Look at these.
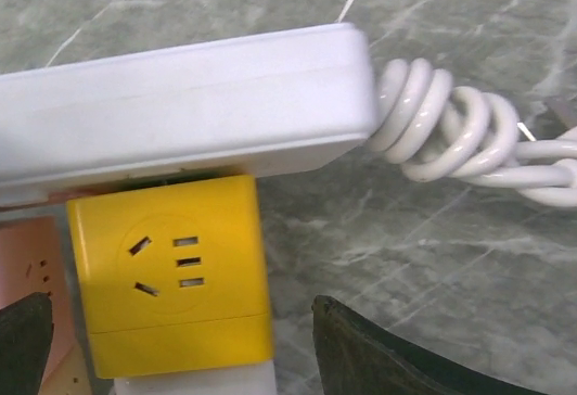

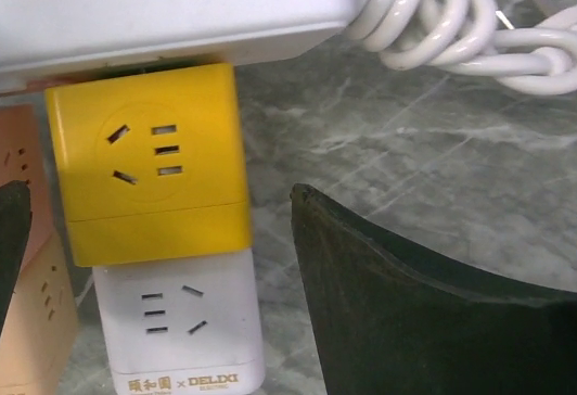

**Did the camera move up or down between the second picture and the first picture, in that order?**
up

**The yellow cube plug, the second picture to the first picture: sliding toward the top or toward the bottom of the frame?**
toward the bottom

